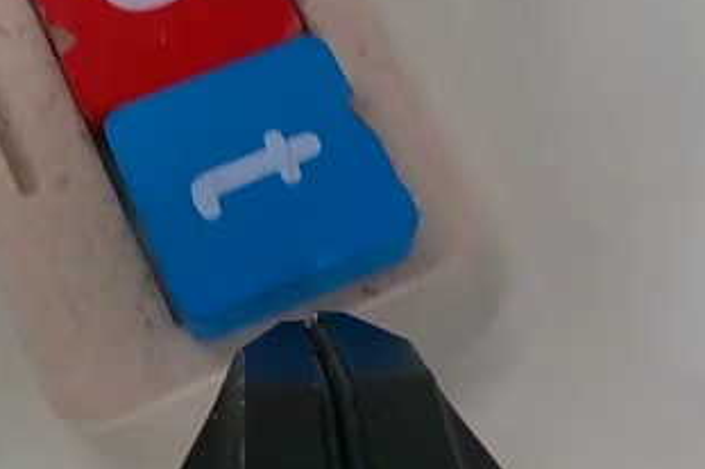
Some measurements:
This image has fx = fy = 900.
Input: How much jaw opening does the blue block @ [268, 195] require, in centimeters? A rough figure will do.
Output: 3 centimeters
